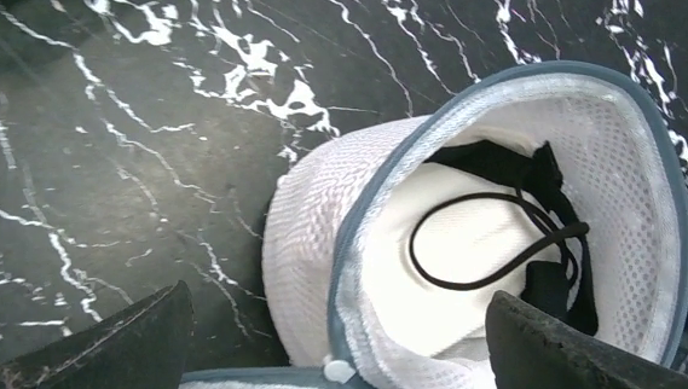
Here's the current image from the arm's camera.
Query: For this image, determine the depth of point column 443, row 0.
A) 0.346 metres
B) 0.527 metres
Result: A
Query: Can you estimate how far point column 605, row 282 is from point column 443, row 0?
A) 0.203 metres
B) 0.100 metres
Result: A
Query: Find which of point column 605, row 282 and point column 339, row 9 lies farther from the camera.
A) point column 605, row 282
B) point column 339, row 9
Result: B
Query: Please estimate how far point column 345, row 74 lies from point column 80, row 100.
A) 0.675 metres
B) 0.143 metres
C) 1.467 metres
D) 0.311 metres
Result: B
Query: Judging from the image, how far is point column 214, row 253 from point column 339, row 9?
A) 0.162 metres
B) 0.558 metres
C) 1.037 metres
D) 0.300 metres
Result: A
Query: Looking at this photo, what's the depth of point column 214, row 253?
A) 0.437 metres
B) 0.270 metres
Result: B
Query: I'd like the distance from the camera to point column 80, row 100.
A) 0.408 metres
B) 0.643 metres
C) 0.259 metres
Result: C
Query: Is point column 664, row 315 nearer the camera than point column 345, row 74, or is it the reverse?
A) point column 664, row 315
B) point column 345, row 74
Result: A
